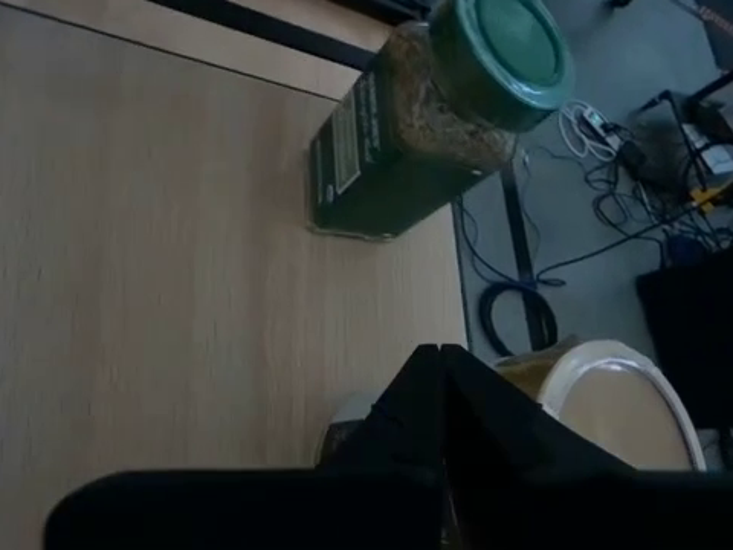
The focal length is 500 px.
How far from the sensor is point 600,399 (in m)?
0.12

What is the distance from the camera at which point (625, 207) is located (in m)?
2.00

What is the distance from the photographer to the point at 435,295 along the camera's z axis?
0.753 ft

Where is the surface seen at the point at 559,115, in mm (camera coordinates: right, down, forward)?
(786, -648, 1976)

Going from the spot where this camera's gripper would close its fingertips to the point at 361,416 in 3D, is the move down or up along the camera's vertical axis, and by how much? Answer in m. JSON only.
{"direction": "down", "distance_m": 0.036}

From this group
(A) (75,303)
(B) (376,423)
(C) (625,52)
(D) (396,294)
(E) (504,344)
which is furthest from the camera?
(C) (625,52)

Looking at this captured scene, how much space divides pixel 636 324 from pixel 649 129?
1.02m

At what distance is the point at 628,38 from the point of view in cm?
245.7

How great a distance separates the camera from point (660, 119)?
230.9cm

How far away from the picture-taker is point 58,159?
0.17 meters

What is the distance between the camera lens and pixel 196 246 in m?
0.18

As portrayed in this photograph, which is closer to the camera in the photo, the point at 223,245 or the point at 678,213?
the point at 223,245

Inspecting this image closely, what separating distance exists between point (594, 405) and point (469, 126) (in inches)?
3.18

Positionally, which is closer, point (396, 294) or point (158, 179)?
point (158, 179)

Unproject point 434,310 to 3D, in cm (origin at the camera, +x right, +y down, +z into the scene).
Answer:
(3.1, 1.6, 22.6)

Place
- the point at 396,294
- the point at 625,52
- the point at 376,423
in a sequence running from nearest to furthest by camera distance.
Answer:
the point at 376,423 < the point at 396,294 < the point at 625,52

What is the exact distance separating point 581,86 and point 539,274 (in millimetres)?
994

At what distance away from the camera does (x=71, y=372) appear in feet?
0.50

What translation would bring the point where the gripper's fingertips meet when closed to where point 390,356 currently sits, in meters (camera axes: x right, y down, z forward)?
(-0.006, 0.015, 0.099)

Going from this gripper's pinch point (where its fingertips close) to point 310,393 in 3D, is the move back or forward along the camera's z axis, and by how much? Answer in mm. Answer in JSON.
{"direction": "forward", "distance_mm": 78}

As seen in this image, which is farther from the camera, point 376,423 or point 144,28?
point 144,28

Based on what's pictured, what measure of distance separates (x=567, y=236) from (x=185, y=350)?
5.899 feet

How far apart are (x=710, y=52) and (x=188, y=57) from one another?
3.72 meters

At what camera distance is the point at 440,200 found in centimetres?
17.8

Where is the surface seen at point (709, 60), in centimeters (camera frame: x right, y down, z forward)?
(208.0, -130.2, 288.6)

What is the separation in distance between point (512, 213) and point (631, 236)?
0.65m

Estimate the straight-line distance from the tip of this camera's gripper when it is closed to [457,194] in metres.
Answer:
0.08
